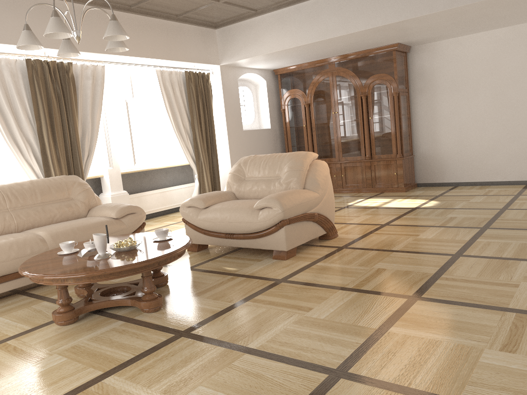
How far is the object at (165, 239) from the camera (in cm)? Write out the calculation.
Endpoints: (152, 240), (172, 238)
True size ~ 14.9 cm
Size in the image = sqrt((172 - 152)**2 + (240 - 238)**2) = 20 px
Focal length ~ 460 px
Depth = focal length * true size / size in the image = 460 * 14.9 / 20 = 342.7 cm
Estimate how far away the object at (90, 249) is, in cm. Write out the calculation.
Endpoints: (78, 255), (110, 253)
True size ~ 22.7 cm
Size in the image = sqrt((110 - 78)**2 + (255 - 253)**2) = 32 px
Depth = focal length * true size / size in the image = 460 * 22.7 / 32 = 326.3 cm
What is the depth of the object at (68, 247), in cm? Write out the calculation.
Endpoints: (59, 244), (75, 244)
True size ~ 11.9 cm
Size in the image = 75 - 59 = 16 px
Depth = focal length * true size / size in the image = 460 * 11.9 / 16 = 342.1 cm
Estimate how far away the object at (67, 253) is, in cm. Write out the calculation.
Endpoints: (57, 254), (79, 249)
True size ~ 16.3 cm
Size in the image = sqrt((79 - 57)**2 + (254 - 249)**2) = 23 px
Depth = focal length * true size / size in the image = 460 * 16.3 / 23 = 326.0 cm
